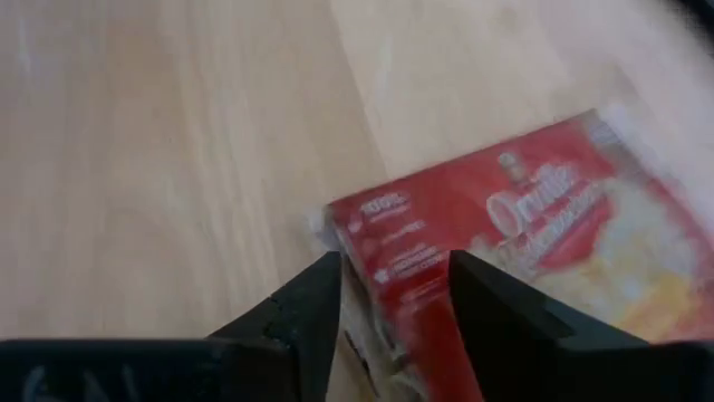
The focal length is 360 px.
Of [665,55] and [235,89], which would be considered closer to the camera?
[235,89]

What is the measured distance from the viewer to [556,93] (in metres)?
0.191

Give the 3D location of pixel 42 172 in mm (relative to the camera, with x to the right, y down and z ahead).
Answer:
(-88, -8, 101)

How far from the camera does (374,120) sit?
145 mm

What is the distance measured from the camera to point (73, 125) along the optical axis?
109 mm

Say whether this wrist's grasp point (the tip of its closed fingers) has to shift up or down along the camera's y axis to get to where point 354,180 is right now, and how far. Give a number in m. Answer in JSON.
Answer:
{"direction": "up", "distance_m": 0.026}

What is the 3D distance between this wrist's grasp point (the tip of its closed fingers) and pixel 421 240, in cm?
1.2

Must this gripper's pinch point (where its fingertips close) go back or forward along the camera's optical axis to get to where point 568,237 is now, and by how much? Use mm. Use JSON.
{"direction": "forward", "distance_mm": 20}

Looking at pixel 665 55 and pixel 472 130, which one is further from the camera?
pixel 665 55

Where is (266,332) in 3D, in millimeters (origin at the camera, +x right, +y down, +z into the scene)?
(-15, 22, 60)

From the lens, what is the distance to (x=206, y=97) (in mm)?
127

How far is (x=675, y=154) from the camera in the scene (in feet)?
0.649

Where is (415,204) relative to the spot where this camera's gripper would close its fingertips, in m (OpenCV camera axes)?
(0.008, -0.018, 0.008)

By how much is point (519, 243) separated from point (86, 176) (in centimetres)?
13.6

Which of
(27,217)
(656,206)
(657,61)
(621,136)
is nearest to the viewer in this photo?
(27,217)

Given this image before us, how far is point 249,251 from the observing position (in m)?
0.108

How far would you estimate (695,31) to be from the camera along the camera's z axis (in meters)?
0.281

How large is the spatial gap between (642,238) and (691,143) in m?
0.117

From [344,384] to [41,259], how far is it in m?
0.085

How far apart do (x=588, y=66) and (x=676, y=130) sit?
63mm

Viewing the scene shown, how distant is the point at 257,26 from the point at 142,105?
59 mm

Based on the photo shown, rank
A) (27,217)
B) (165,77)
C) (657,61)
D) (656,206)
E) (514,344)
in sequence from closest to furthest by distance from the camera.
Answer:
(514,344) < (27,217) < (165,77) < (656,206) < (657,61)

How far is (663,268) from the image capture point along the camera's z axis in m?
0.136

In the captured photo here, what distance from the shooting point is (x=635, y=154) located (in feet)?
0.549

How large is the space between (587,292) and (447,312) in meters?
0.054

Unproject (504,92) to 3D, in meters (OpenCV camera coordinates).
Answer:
(0.073, -0.055, 0.178)

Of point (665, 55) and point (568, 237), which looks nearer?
point (568, 237)
